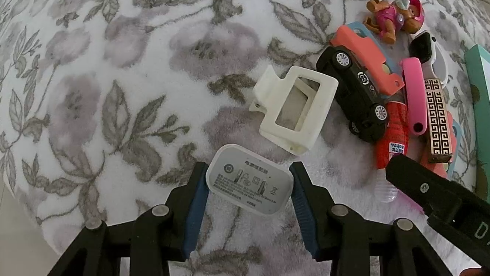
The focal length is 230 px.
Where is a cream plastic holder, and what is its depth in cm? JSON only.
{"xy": [271, 90], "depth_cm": 14.0}
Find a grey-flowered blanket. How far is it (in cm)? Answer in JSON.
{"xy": [111, 70], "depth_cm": 16.3}
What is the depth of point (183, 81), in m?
0.163
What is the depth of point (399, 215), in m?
0.139
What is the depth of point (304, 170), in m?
0.106
